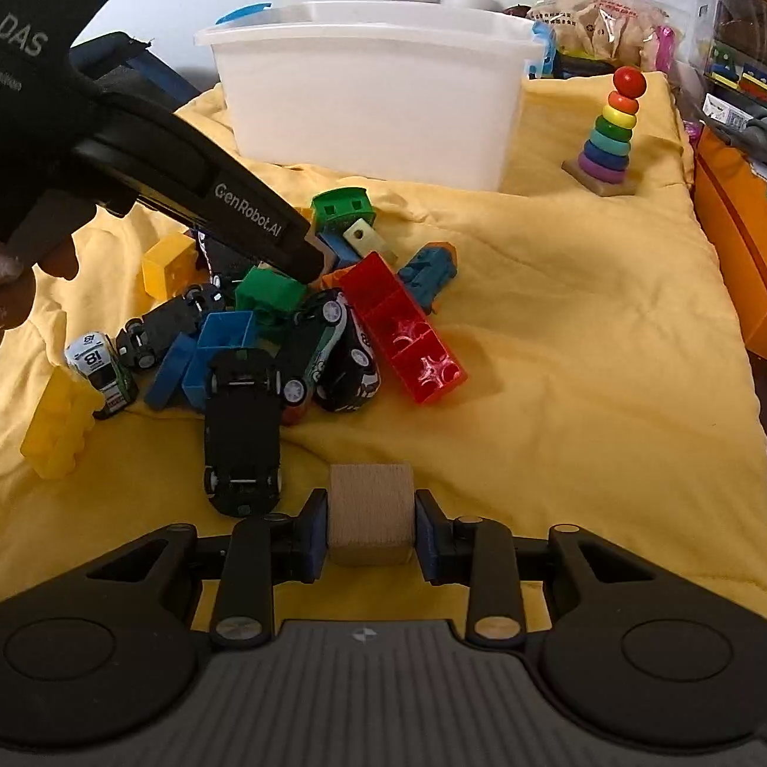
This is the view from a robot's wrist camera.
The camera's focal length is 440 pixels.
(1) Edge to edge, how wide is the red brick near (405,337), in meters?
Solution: Approx. 0.026 meters
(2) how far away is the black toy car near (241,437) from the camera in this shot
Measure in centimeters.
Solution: Approx. 15.8 centimeters
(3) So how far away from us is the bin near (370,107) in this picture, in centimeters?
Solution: Approx. 26.6 centimeters
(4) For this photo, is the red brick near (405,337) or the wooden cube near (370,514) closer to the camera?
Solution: The wooden cube
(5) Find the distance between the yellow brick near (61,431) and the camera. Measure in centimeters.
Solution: Approx. 16.7 centimeters
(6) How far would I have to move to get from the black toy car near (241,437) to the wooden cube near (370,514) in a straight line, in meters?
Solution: Approx. 0.063 meters
